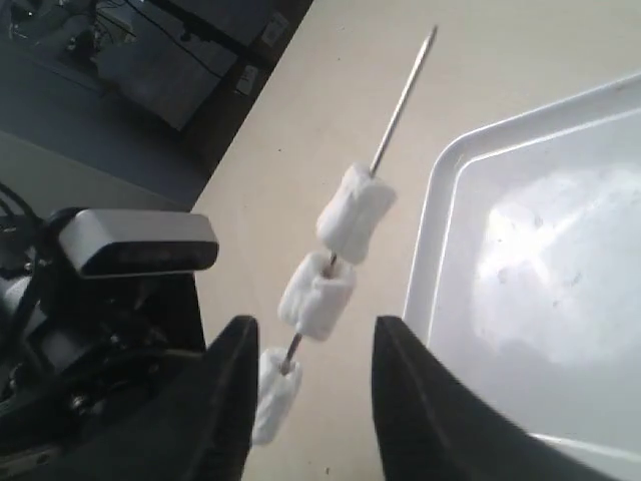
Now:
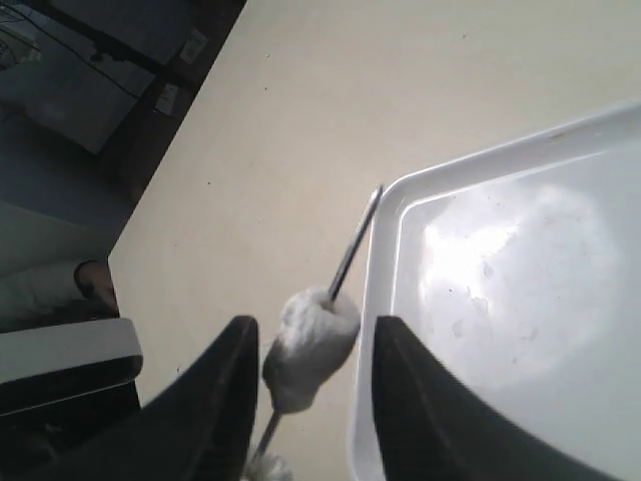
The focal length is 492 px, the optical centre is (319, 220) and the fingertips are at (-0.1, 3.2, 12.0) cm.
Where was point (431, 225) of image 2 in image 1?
[486, 181]
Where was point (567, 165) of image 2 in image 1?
[627, 117]
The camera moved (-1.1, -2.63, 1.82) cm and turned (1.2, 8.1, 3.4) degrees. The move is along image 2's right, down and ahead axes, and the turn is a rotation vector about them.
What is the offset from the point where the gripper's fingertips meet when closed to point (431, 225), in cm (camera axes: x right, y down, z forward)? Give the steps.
In image 1: (486, 181)
Lens distortion: small
Corrected for the turn = (486, 181) rotated by (-1.2, -8.1, -3.4) degrees = (409, 185)
Shift in y = 185 - 225 = -40 px
Pixels from centre = 185 - 220 = -35 px
Depth = (focal length * move down - pixels from centre * move ahead) / shift = (492 * (-2.63) - (-35) * 1.82) / (-40) = (-1293.96 - (-63.7)) / (-40) = -1230.26 / (-40) = 30.8 cm
Right of the camera = (x - centre x) * depth / focal length = (431 - 319) * 30.8 / 492 = 7.0 cm
Down from the camera = (y - centre y) * depth / focal length = (225 - 220) * 30.8 / 492 = 0.3 cm
From the fingertips = (right, down, depth) - fingertips = (7.0, 0.3, 30.8) - (-0.1, 3.2, 12.0) = (7.1, -2.9, 18.8) cm
Between the fingers? no
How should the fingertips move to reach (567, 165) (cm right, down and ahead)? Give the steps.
In image 1: (627, 117)
Lens distortion: small
Corrected for the turn = (627, 117) rotated by (-1.2, -8.1, -3.4) degrees = (531, 120)
Shift in y = 120 - 165 = -45 px
Pixels from centre = 120 - 220 = -100 px
Depth = (focal length * move down - pixels from centre * move ahead) / shift = (492 * (-2.63) - (-100) * 1.82) / (-45) = (-1293.96 - (-182)) / (-45) = -1111.96 / (-45) = 24.7 cm
Right of the camera ≈ 12.3 cm
Down from the camera ≈ -2.7 cm
From the fingertips = (right, down, depth) - fingertips = (12.3, -2.7, 24.7) - (-0.1, 3.2, 12.0) = (12.4, -5.9, 12.7) cm
Between the fingers? no
